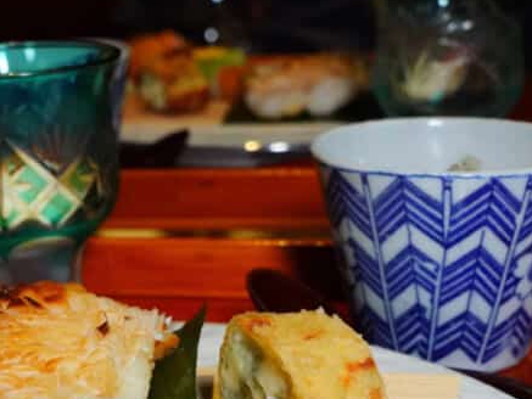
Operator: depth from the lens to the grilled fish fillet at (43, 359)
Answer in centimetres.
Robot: Around 42.3cm.
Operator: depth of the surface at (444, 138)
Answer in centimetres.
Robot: Around 55.6cm.
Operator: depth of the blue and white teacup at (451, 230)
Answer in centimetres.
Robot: Around 49.5cm.
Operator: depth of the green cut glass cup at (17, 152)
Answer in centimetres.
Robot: Around 52.2cm.
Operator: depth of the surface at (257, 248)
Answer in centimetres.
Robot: Around 58.2cm.
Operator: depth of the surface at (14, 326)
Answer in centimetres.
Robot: Around 43.8cm.
